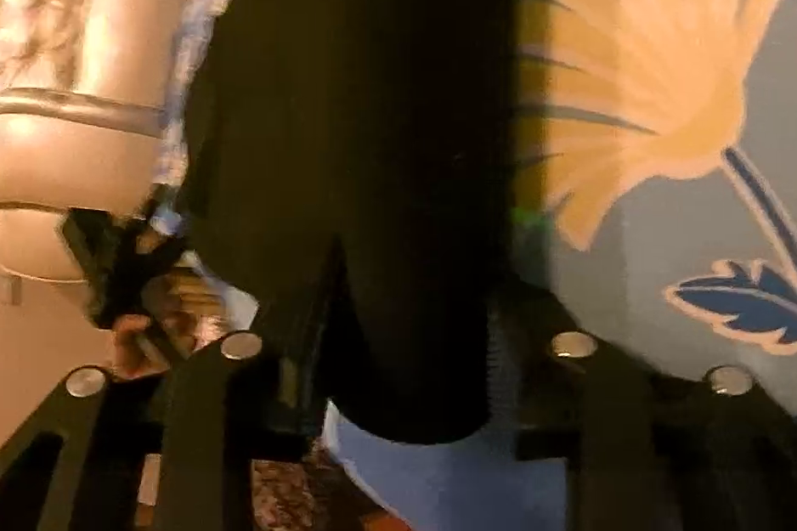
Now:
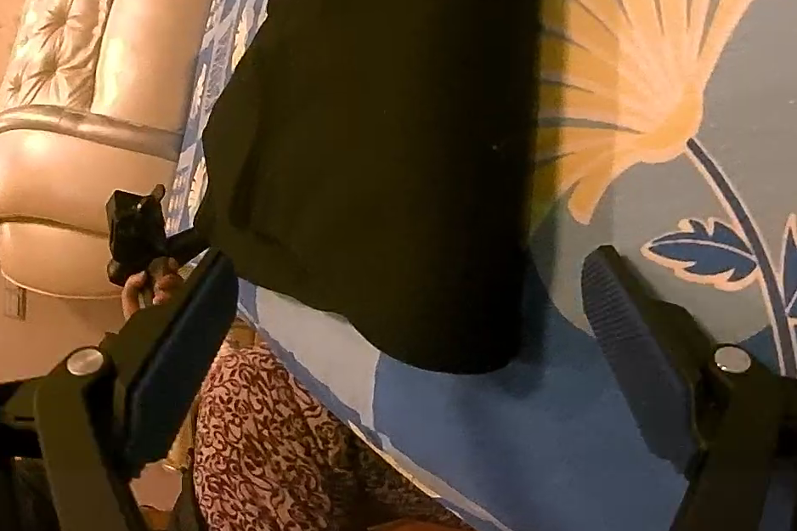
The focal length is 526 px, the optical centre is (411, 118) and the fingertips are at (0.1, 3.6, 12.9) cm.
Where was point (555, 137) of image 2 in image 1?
[540, 130]
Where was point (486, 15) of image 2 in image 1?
out of view
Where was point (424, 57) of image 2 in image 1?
[359, 26]
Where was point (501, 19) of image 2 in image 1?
out of view
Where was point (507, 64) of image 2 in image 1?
[479, 35]
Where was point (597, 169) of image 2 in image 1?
[597, 179]
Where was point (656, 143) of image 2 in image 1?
[678, 149]
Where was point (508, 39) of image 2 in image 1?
[477, 2]
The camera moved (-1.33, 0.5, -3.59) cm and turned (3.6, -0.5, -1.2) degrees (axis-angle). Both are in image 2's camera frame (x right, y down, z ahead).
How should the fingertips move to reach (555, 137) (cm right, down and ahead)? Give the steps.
Match in image 1: (540, 130)
Lens distortion: small
Corrected for the turn = (540, 130) rotated by (-3.6, 0.5, 1.2) degrees = (545, 166)
Shift in y = 166 - 137 = 29 px
Pixels from centre = 166 - 118 = 48 px
Depth = (focal length * move down - pixels from centre * move ahead) / shift = (526 * 0.5 - 48 * (-3.59)) / 29 = (263 - (-172.32)) / 29 = 435.32 / 29 = 15.0 cm
Right of the camera = (x - centre x) * depth / focal length = (555 - 411) * 15.0 / 526 = 4.1 cm
Down from the camera = (y - centre y) * depth / focal length = (137 - 118) * 15.0 / 526 = 0.5 cm
Offset = (right, down, depth) - fingertips = (4.1, 0.5, 15.0) - (0.1, 3.6, 12.9) = (4.0, -3.1, 2.1) cm
Between the fingers? no
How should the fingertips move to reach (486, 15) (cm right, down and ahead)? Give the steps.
Match in image 1: out of view, so can't triangulate
Estimated depth ~ 15.4 cm
Right of the camera = (x - centre x) * depth / focal length = (486 - 411) * 15.4 / 526 = 2.2 cm
Down from the camera = (y - centre y) * depth / focal length = (15 - 118) * 15.4 / 526 = -3.0 cm
Offset = (right, down, depth) - fingertips = (2.2, -3.0, 15.4) - (0.1, 3.6, 12.9) = (2.1, -6.6, 2.5) cm
Between the fingers? no
